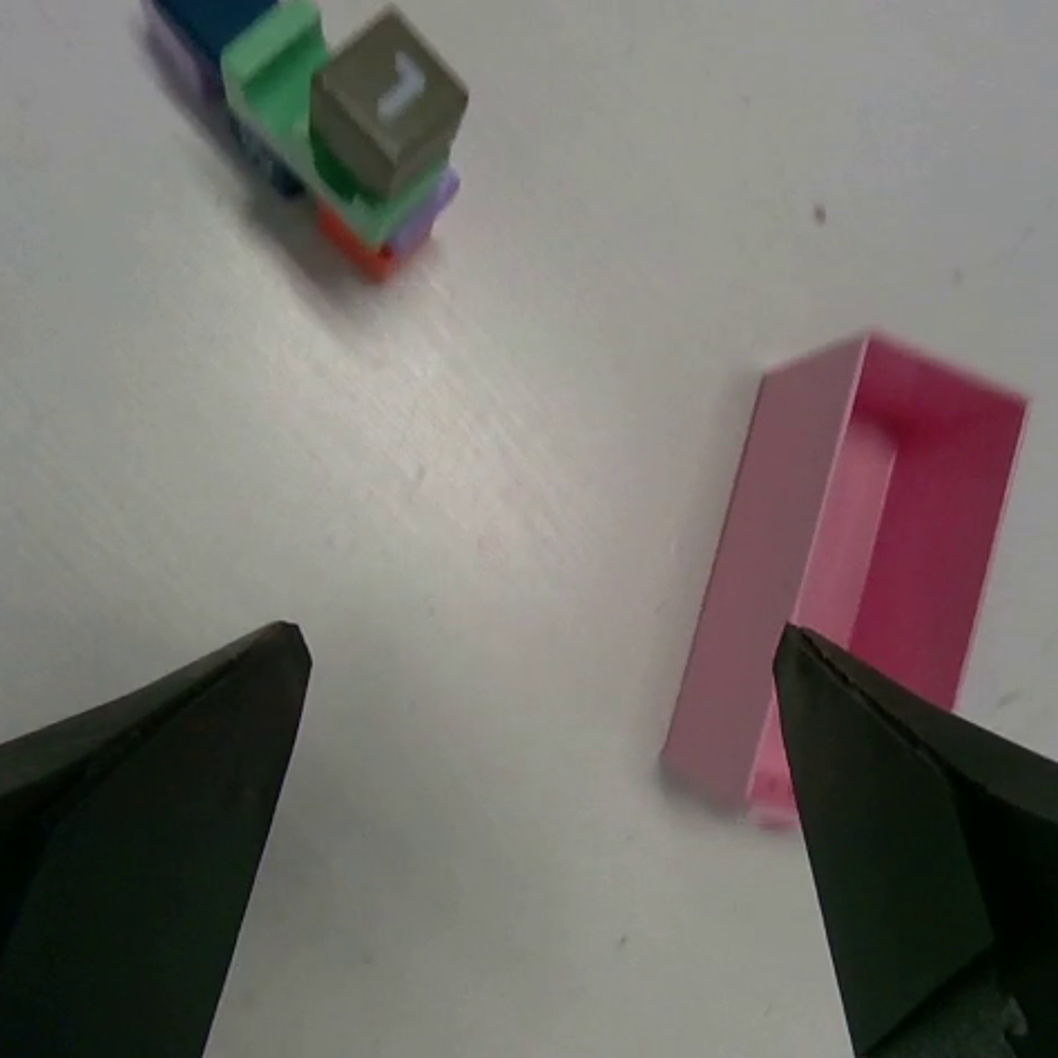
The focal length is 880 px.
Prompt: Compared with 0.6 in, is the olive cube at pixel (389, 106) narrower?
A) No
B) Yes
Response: A) No

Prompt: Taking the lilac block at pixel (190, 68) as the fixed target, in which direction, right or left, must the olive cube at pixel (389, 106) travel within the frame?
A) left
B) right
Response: A) left

